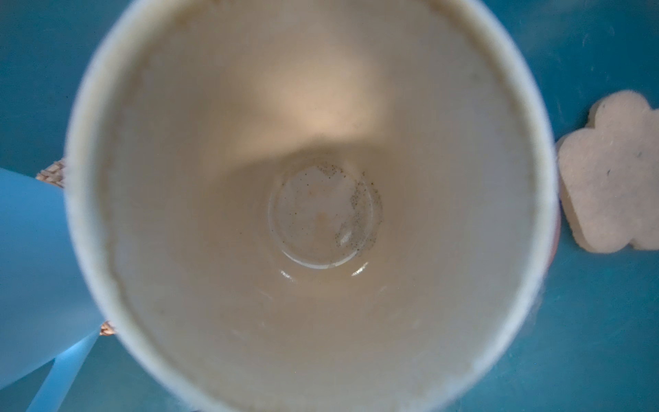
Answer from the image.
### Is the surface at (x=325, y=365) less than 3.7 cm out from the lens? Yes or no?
no

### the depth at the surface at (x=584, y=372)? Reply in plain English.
About 17.7 cm.

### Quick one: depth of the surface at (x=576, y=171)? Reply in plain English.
Roughly 17.3 cm from the viewpoint.

